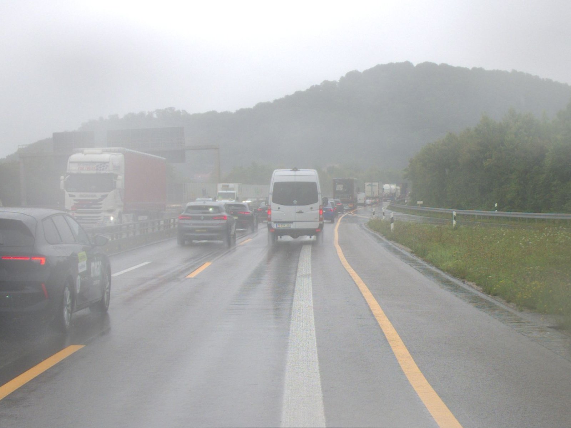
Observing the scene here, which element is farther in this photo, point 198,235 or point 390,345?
point 198,235

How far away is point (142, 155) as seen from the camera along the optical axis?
61116 millimetres

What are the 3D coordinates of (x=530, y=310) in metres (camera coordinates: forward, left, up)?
(18.06, -3.62, -1.41)

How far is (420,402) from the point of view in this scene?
30.7 feet

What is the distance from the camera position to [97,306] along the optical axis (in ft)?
42.6

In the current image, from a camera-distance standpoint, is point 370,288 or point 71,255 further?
point 370,288

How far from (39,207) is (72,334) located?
1376 millimetres

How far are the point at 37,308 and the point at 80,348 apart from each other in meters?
0.61

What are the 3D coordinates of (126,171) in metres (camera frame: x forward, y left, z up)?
(58.04, 7.54, 2.02)

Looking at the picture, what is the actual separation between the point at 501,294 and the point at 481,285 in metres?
3.10

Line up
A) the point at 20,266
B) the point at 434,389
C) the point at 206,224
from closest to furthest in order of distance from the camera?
1. the point at 434,389
2. the point at 20,266
3. the point at 206,224

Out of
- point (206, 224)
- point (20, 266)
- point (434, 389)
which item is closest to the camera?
point (434, 389)

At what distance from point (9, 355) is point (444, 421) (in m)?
5.57

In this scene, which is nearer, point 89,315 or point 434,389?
point 434,389

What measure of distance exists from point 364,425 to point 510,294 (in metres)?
12.1

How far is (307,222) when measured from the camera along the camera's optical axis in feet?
137

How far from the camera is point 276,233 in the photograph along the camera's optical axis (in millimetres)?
41605

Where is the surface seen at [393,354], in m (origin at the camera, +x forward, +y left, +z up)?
(12.34, -1.08, -1.41)

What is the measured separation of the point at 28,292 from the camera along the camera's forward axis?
1280cm

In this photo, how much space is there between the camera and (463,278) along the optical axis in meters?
26.3

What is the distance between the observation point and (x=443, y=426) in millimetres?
8465

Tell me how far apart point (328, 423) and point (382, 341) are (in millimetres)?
5064

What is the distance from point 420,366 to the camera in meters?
11.4
